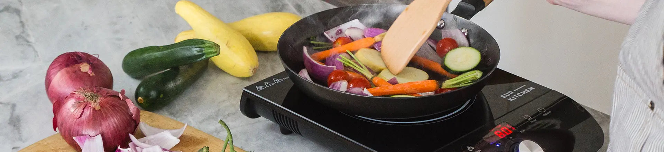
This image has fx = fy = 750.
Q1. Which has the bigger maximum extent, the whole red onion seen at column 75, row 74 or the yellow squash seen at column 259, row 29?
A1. yellow squash

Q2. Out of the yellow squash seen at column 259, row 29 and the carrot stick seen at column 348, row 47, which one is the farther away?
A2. yellow squash

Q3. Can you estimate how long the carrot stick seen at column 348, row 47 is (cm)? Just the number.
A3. 9.3

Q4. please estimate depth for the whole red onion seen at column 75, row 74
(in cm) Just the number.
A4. 88.8

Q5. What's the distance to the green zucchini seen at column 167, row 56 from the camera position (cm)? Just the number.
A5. 97.8

